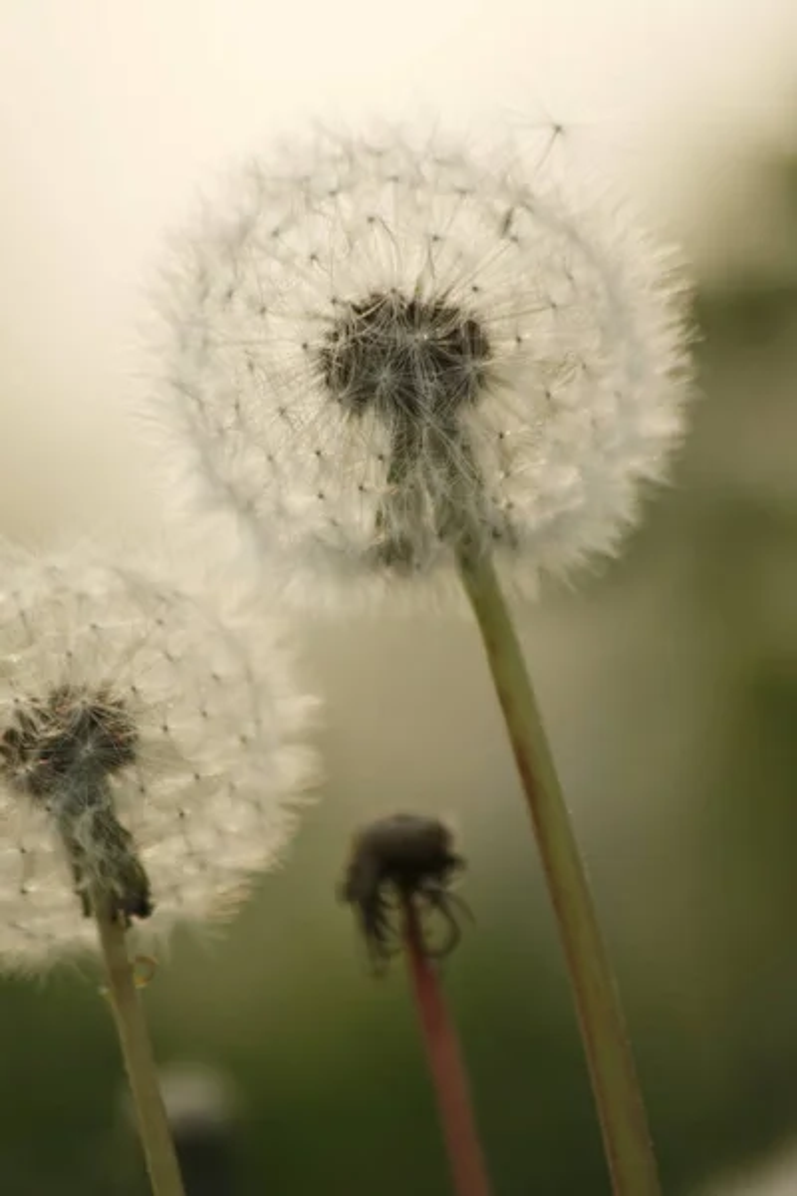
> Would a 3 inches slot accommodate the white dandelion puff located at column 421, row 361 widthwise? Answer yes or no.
Yes
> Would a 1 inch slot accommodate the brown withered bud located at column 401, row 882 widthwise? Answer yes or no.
Yes
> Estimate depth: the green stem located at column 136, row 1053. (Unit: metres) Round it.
Approx. 0.20 metres
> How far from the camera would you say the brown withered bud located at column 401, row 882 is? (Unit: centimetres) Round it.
Approx. 21 centimetres
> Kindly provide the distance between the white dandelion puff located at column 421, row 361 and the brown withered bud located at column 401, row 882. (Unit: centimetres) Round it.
Approx. 5 centimetres
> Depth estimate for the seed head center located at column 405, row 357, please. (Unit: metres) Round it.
Approx. 0.21 metres
